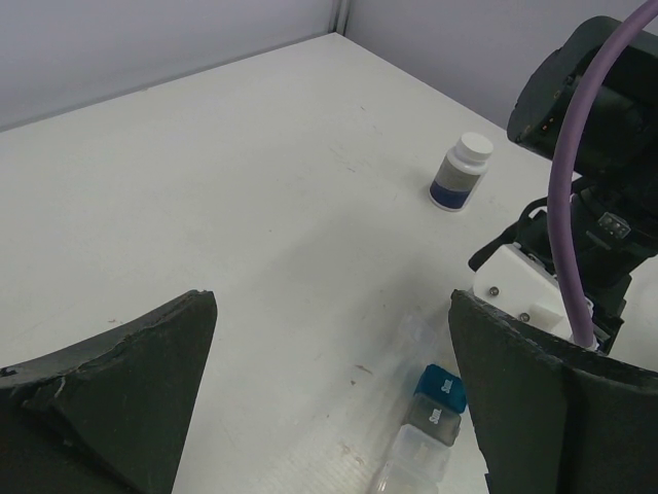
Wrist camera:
Physically, the vial at (465,165) is about 94 millimeters in length.
The real width of the vial at (465,165) is roughly 45 millimeters.
The segment joining the white cap at (474,146) and the vial at (465,165) has a length of 22 millimeters.
The white cap is roughly 38 millimeters across.
